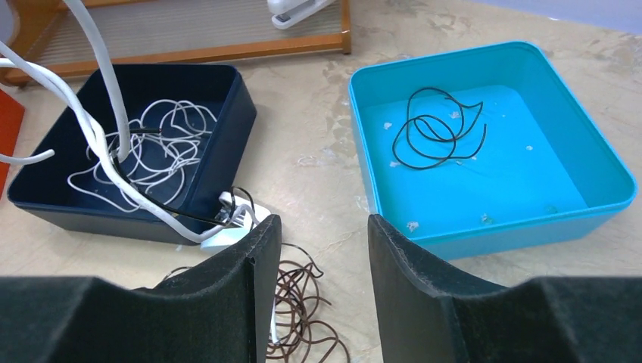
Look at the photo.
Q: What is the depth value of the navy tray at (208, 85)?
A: 37.9 centimetres
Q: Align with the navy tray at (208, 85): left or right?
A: left
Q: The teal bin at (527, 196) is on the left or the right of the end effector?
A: right
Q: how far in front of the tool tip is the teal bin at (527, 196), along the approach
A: 9.4 centimetres
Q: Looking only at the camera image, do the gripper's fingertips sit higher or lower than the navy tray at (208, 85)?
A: lower
